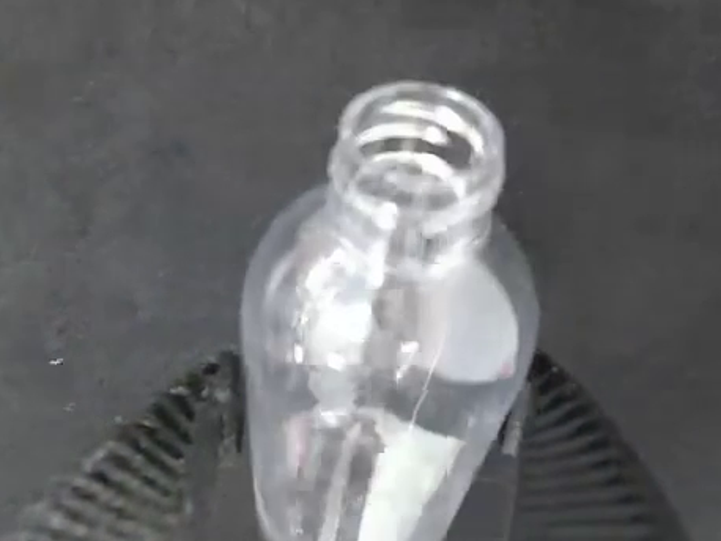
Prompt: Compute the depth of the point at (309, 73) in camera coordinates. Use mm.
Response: Roughly 138 mm from the viewpoint.

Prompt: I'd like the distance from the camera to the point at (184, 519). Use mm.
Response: About 91 mm.

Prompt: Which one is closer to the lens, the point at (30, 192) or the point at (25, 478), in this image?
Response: The point at (30, 192).

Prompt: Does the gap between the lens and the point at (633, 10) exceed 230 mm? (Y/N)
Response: N

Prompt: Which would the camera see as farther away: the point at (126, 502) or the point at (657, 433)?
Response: The point at (657, 433) is the farther one.

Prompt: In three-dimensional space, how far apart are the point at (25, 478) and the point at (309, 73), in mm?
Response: I'd say 127 mm.

